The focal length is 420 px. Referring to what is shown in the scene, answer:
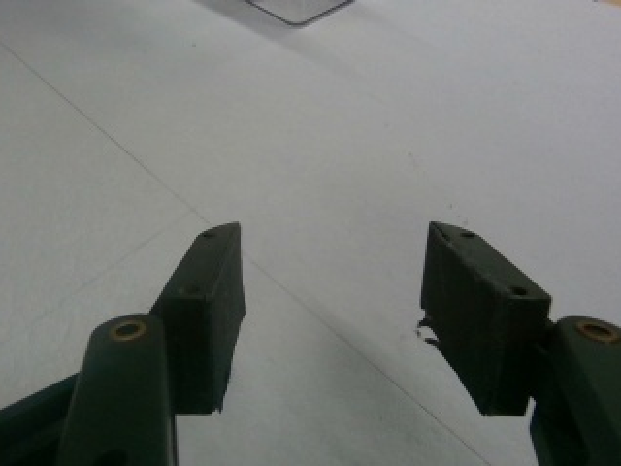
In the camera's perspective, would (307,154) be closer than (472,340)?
No

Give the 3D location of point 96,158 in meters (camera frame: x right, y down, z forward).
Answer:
(-0.096, -0.033, 0.184)

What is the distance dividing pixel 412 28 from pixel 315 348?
0.212 meters

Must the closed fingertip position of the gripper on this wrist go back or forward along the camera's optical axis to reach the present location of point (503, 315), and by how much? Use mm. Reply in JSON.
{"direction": "back", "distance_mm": 43}

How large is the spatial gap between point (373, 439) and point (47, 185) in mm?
160

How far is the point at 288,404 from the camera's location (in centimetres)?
12.6

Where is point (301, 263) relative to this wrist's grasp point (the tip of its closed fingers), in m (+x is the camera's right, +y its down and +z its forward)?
(-0.008, 0.005, 0.044)

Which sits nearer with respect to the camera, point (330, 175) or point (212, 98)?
point (330, 175)

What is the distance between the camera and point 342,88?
8.68 inches

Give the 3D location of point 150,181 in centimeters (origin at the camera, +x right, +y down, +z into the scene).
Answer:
(-6.8, -2.2, 17.7)

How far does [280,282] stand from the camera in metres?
0.151

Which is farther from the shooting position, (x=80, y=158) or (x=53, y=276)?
(x=80, y=158)

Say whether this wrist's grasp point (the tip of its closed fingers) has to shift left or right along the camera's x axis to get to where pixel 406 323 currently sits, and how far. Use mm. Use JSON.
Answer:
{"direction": "right", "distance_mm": 27}

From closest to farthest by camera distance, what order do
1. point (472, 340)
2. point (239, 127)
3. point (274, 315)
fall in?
1. point (472, 340)
2. point (274, 315)
3. point (239, 127)

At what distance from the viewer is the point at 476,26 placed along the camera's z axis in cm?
26.3

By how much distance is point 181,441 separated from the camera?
4.69 inches

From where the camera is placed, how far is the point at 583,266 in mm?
161

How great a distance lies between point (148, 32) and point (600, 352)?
27.0 cm

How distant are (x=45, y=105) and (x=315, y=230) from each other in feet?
0.503

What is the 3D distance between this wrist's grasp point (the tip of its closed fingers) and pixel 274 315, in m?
0.041

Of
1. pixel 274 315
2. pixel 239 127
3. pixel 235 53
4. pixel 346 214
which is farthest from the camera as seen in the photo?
pixel 235 53

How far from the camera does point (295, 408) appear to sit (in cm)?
12.6

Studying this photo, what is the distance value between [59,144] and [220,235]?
0.139 m

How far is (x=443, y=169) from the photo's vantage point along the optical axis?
0.188 m

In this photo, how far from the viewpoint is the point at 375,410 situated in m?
0.127

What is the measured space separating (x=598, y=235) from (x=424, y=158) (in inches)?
2.96

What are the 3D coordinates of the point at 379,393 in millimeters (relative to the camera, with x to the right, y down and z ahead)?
(21, 49, 130)
